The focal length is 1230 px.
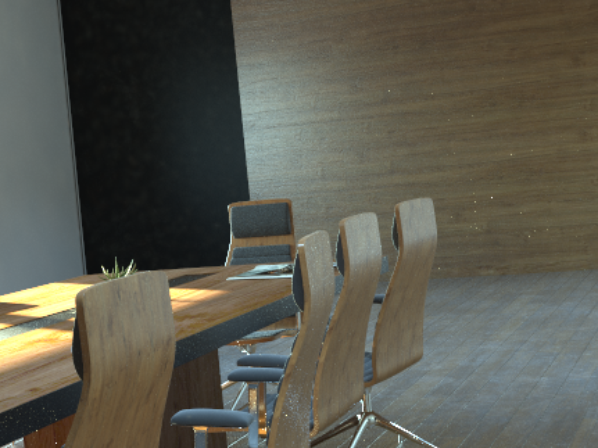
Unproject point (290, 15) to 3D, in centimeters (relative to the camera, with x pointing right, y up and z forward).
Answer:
(-9, 215, 1261)

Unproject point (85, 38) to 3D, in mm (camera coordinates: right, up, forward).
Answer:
(-2376, 2068, 13536)

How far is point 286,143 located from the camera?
41.8 ft

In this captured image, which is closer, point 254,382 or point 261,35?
point 254,382

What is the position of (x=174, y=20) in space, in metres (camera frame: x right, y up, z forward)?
(-1.35, 2.20, 13.15)

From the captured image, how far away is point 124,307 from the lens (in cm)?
273

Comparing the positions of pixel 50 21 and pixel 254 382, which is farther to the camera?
pixel 50 21

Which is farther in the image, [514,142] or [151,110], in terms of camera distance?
[151,110]

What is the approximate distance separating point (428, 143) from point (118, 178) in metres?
3.54

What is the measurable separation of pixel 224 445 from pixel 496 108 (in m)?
6.88

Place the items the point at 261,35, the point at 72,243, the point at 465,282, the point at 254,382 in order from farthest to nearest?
the point at 72,243, the point at 261,35, the point at 465,282, the point at 254,382

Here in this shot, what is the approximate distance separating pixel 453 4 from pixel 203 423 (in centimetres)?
925

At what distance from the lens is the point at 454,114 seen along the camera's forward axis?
12.1 metres

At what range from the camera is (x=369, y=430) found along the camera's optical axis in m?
6.00

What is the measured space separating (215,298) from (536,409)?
1.90 metres

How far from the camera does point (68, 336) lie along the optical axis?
172 inches

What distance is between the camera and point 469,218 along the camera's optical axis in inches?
479

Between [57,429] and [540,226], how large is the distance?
7663 millimetres

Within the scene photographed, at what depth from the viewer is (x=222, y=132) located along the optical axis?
42.9ft

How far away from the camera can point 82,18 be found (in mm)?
13529

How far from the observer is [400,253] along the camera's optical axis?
506 centimetres

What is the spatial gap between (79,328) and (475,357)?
5.40 metres

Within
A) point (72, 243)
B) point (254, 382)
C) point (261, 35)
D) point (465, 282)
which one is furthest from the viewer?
point (72, 243)
